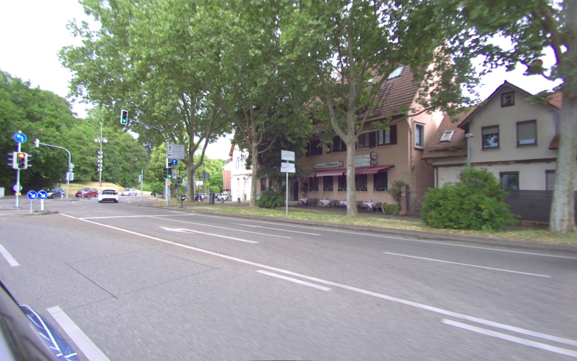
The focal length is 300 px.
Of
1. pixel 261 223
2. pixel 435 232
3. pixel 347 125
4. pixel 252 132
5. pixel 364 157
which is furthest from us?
pixel 364 157

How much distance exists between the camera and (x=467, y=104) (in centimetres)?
1420

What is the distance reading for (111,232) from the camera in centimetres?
947

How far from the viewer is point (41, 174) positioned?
51.0m

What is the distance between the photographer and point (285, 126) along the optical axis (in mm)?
20914

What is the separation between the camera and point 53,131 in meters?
44.1

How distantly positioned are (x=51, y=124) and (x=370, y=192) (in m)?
51.5

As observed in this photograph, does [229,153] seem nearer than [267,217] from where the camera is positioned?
No

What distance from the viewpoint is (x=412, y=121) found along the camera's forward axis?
20341mm

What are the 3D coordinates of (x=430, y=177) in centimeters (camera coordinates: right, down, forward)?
(1071, -16, 2192)

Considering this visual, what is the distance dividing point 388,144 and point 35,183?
192ft

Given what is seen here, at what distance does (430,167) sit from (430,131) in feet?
8.40

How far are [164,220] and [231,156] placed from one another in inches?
1671

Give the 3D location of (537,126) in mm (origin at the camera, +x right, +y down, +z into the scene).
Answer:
(12996, -2616, 15370)

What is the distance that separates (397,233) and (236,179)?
43.7m

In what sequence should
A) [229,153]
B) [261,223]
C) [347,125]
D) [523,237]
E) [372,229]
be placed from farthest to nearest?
[229,153] → [347,125] → [261,223] → [372,229] → [523,237]

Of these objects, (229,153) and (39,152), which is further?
(229,153)

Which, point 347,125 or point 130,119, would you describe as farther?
point 130,119

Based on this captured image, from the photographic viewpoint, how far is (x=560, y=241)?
29.0 feet

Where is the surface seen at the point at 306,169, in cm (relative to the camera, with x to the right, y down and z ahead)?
(209, -93, 2808)

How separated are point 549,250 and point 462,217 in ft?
10.2

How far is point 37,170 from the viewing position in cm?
4533

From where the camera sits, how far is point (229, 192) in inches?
2210
